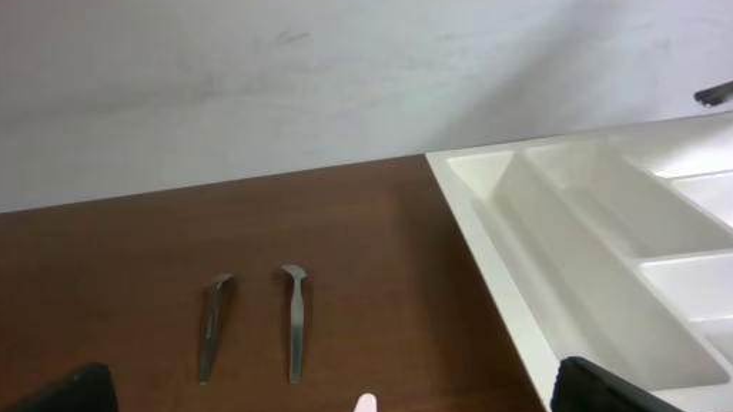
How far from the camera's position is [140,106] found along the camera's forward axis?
0.57m

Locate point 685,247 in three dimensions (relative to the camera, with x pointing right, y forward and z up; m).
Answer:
(0.237, 0.357, -0.031)

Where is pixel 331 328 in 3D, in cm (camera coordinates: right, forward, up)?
(-2.7, 35.2, -9.4)

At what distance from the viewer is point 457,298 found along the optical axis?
0.37 m

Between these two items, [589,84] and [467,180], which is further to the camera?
[589,84]

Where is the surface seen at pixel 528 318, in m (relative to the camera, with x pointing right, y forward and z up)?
(0.095, 0.278, -0.067)

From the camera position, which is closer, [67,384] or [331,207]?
[67,384]

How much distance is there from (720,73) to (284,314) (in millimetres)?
626

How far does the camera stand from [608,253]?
1.080 ft

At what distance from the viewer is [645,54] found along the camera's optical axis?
1.963ft

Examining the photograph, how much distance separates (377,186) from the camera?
0.56 metres

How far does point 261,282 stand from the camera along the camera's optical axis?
411 mm

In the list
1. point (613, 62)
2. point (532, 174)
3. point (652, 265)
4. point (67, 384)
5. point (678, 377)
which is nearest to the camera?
point (67, 384)

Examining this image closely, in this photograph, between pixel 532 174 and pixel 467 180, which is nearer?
pixel 532 174

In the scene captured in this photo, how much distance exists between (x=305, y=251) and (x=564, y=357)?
241 mm

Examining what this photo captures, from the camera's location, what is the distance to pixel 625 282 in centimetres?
31.2

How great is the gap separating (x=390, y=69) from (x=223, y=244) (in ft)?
0.96

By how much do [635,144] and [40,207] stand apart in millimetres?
745

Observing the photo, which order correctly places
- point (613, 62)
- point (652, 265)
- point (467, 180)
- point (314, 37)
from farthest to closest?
point (613, 62) → point (314, 37) → point (467, 180) → point (652, 265)

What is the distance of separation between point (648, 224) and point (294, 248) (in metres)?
0.31

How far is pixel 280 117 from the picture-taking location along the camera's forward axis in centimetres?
59.2

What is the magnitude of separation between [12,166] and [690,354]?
2.441ft

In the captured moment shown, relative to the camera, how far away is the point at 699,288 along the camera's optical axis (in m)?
0.32
